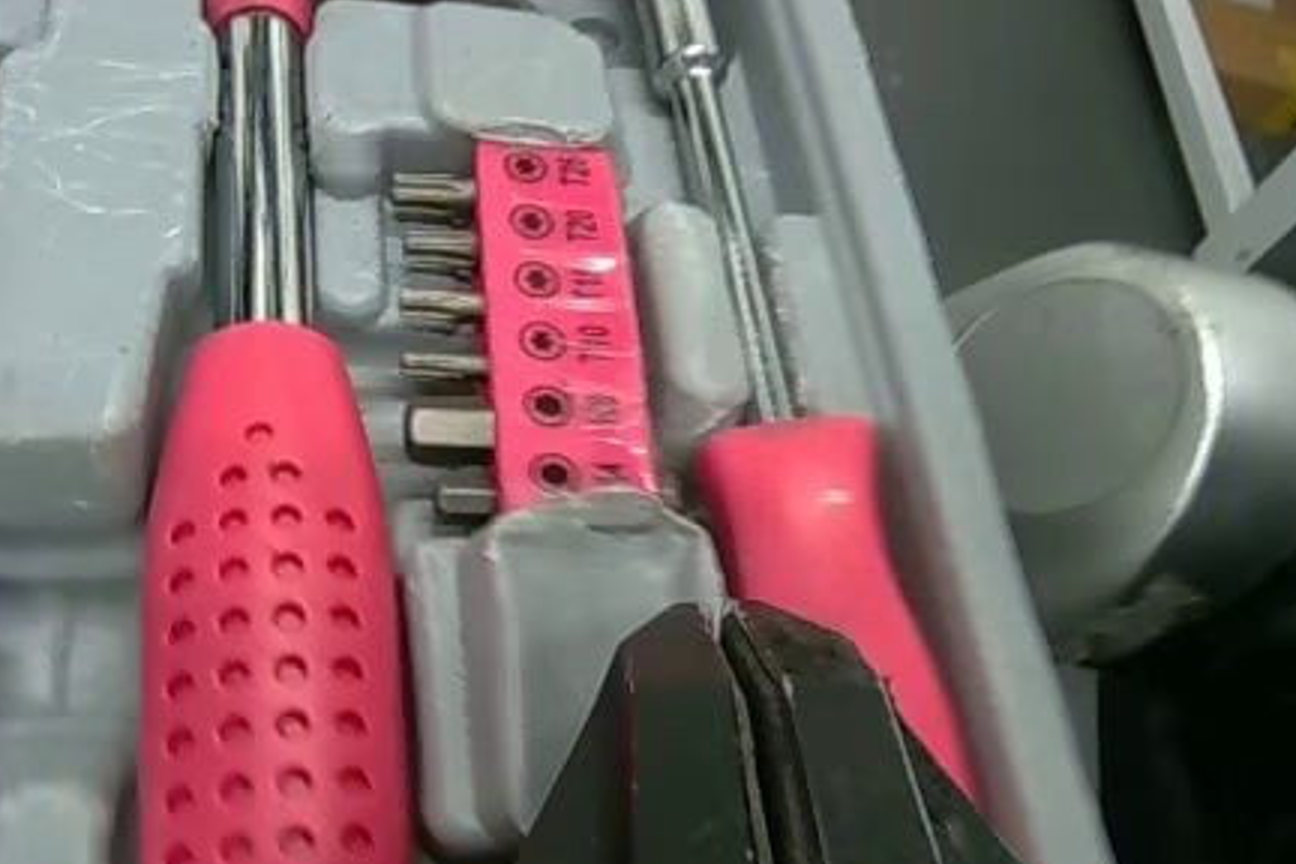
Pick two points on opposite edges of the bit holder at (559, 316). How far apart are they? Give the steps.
Real span ≈ 1.6 cm
Edge pixels: (485, 326), (634, 307)
Span in pixels = sqrt((634 - 485)^2 + (326 - 307)^2) = 150 px
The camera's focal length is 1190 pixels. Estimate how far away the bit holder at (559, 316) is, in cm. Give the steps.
Distance from the camera = focal length * real span / span in pixels = 1190 * 1.6 / 150 = 12.7 cm
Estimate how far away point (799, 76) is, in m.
0.144
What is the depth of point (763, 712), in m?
0.077
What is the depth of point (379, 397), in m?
0.119
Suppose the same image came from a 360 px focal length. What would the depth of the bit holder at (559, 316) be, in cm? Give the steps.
Distance from the camera = focal length * real span / span in pixels = 360 * 1.6 / 150 = 3.8 cm
